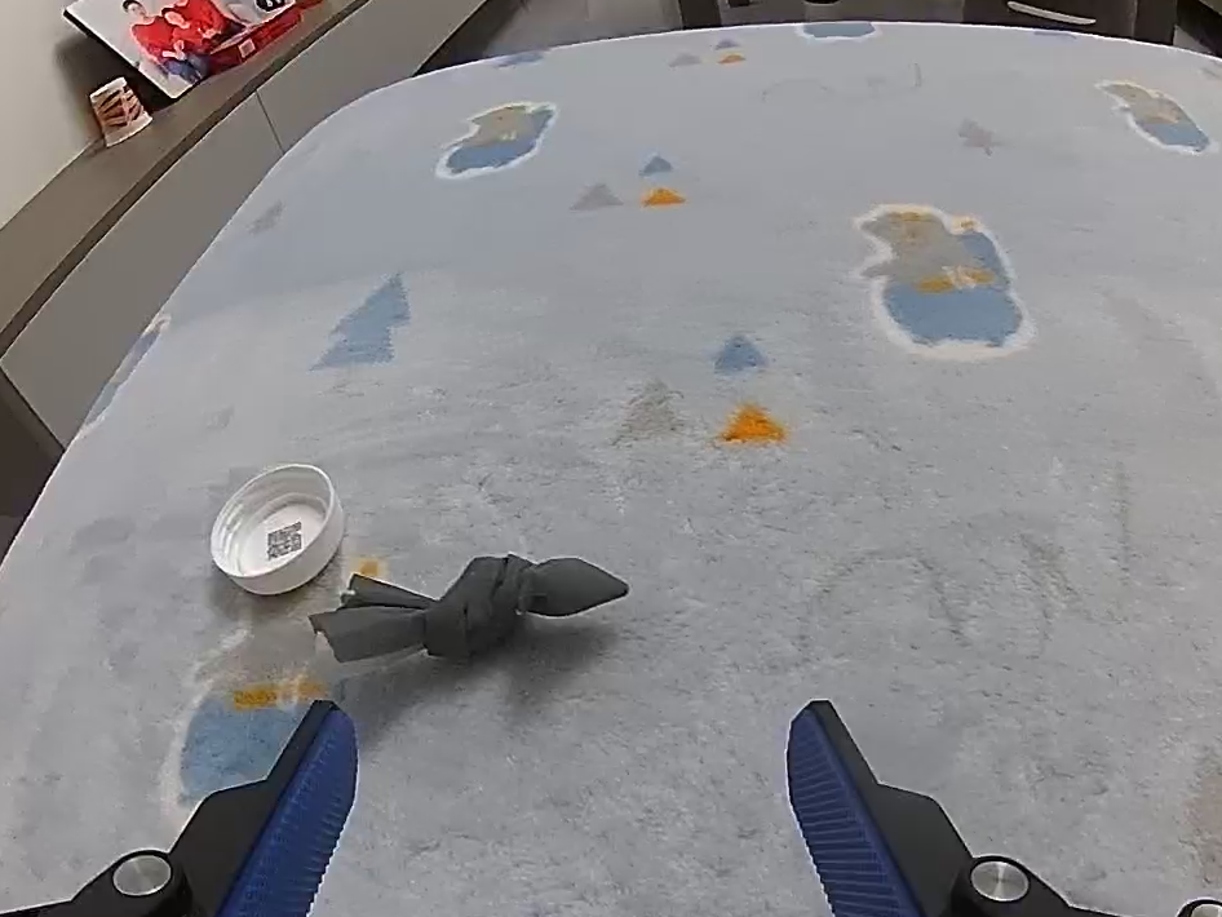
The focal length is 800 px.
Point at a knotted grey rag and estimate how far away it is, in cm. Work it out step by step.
Location: (485, 624)
Endpoints: (317, 631), (627, 586)
Size in the image = sqrt((627 - 317)^2 + (631 - 586)^2) = 313 px
Real size: about 6.9 cm
Depth = focal length * real size / size in the image = 800 * 6.9 / 313 = 17.6 cm
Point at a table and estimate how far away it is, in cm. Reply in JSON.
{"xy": [1021, 559], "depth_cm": 16.8}
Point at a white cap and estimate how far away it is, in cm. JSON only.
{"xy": [278, 530], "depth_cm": 22.5}
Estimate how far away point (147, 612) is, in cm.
21.9
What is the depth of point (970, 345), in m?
0.213
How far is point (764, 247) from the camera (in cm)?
26.2
